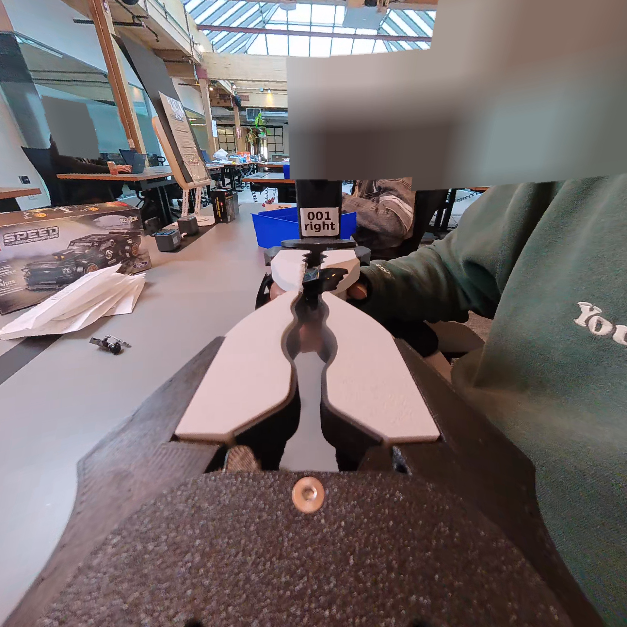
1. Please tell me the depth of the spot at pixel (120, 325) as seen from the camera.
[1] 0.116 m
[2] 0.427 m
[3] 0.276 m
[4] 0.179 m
2
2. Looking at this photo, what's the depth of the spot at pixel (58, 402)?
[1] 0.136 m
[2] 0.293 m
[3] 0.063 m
2
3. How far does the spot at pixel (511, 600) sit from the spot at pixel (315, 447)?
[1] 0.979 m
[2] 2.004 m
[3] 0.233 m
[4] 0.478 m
3
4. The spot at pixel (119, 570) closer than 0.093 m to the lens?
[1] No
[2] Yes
2
